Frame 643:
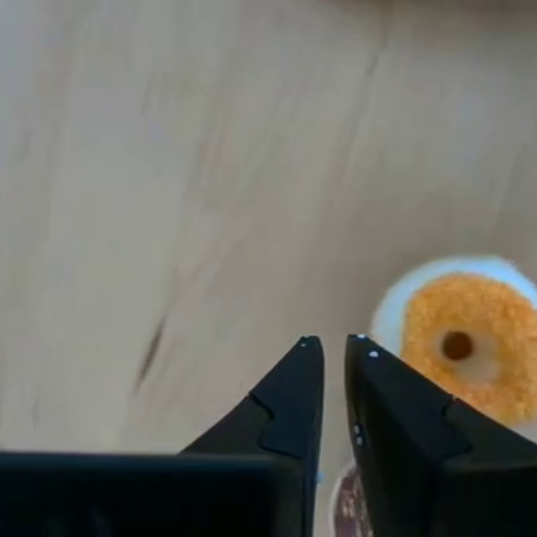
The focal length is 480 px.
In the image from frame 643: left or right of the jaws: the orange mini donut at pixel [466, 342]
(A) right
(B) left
(A)
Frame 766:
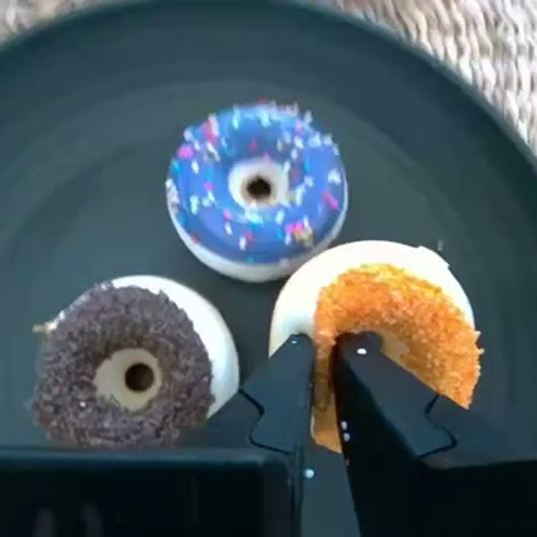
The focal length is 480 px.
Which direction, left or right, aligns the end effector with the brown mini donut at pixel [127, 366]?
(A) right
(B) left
(B)
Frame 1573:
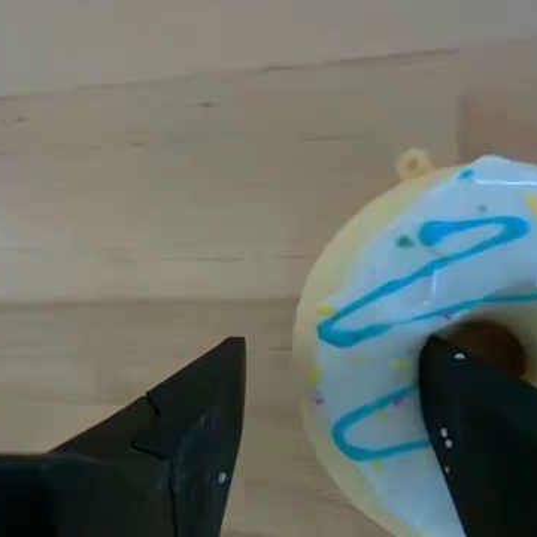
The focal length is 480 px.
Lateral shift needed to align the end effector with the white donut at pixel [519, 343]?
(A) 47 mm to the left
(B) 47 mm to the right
(B)
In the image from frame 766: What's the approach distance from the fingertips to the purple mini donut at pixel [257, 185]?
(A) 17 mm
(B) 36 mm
(B)
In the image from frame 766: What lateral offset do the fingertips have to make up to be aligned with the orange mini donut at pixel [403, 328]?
19 mm to the right.
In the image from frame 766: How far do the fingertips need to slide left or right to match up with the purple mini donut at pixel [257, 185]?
15 mm to the left.
